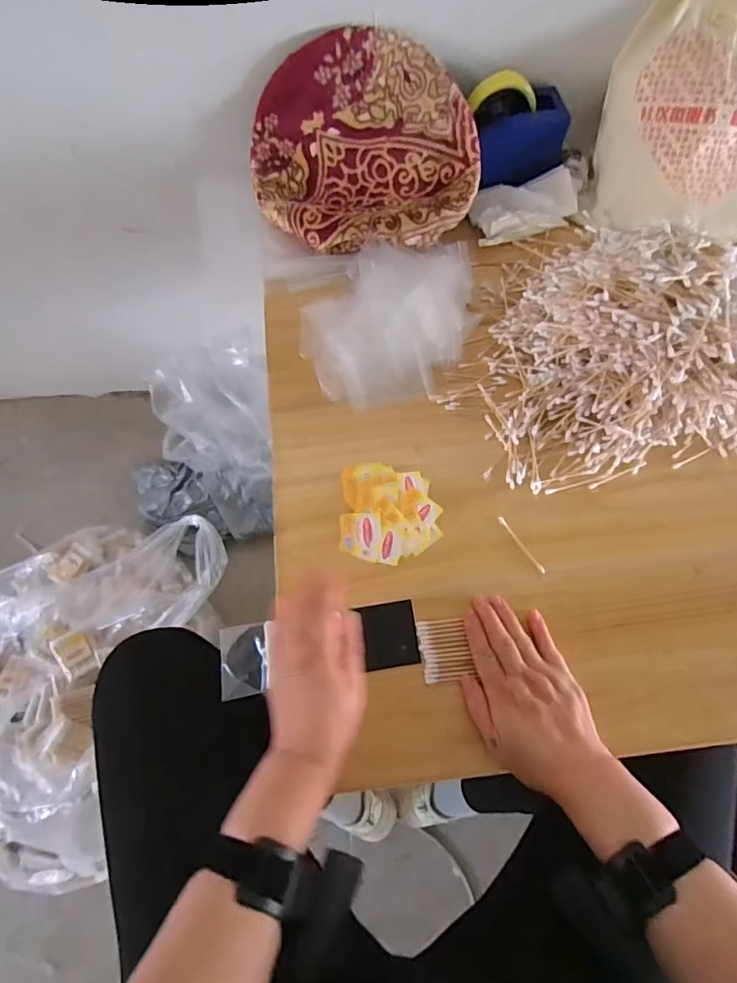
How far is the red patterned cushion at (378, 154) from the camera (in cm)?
61.8
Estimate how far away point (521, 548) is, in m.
0.524
